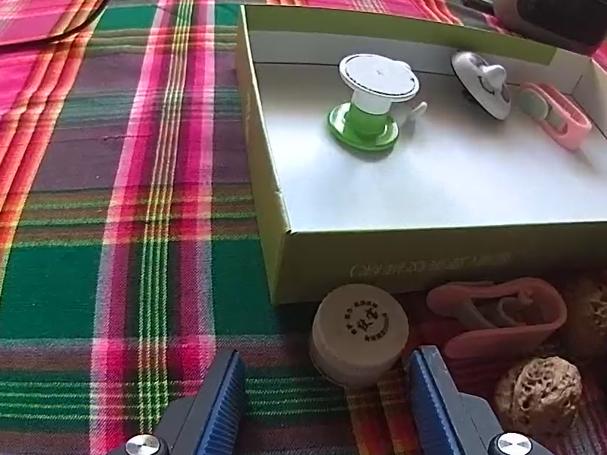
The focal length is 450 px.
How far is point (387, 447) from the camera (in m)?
0.12
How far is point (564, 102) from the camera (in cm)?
24.1
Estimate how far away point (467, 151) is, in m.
0.21
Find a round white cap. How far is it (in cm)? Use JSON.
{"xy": [360, 325], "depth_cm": 12.4}
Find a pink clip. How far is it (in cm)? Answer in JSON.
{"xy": [543, 100], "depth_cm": 23.6}
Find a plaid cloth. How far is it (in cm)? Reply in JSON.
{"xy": [26, 259], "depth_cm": 13.4}
